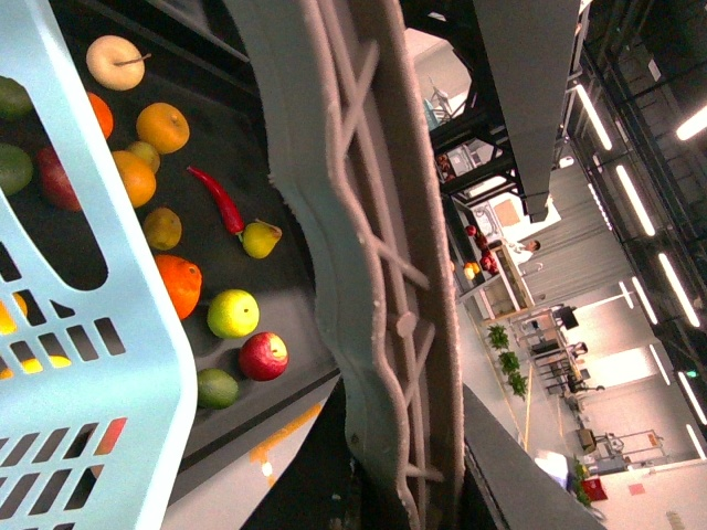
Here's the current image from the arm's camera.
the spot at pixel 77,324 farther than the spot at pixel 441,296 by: 17.8 centimeters.
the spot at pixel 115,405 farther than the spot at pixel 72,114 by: 3.5 centimeters.
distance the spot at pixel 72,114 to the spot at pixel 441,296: 20.7 centimeters.
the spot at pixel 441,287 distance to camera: 6.6 centimeters.
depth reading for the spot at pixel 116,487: 19.3 centimeters.
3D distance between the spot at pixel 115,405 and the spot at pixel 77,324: 5.1 centimeters.
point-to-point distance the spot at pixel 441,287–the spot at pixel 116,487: 19.8 centimeters.
